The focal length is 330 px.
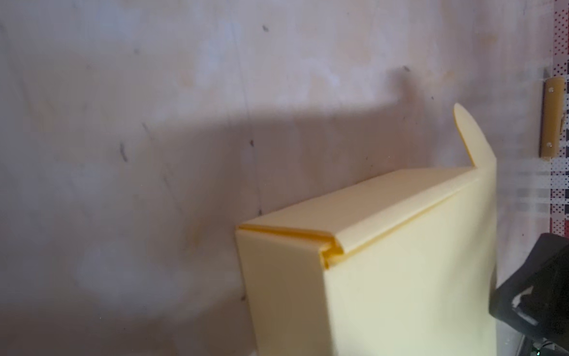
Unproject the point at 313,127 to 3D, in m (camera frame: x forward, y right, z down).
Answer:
(0.125, 0.012, -0.017)

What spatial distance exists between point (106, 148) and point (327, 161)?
2.90 inches

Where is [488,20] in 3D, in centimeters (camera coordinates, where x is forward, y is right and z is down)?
(26.1, 16.9, -12.2)

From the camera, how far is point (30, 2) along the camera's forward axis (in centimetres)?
7.7

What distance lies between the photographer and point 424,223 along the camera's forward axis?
4.22 inches

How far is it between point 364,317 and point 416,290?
0.030 m

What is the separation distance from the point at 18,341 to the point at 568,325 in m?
0.251

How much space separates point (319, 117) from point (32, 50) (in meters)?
0.080

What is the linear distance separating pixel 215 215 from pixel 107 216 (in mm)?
27

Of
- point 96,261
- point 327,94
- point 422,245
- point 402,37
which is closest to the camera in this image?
point 96,261

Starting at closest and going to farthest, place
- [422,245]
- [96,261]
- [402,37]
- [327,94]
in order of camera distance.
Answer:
[96,261] < [422,245] < [327,94] < [402,37]

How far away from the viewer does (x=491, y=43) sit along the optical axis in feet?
0.878

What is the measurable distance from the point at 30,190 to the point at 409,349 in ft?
0.361

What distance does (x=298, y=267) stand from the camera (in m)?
0.083

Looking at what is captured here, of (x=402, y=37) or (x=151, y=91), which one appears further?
(x=402, y=37)

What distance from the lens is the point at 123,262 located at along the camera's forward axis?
3.34 inches

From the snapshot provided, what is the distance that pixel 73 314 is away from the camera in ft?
0.258

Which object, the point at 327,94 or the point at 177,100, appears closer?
the point at 177,100

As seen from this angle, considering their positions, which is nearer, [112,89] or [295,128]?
[112,89]

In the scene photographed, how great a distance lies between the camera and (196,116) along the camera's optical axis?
9.6 cm

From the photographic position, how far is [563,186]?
0.572 m

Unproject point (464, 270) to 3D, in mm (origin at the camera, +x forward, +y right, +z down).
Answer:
(134, 82, 39)

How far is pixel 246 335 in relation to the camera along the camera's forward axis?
10.7 centimetres
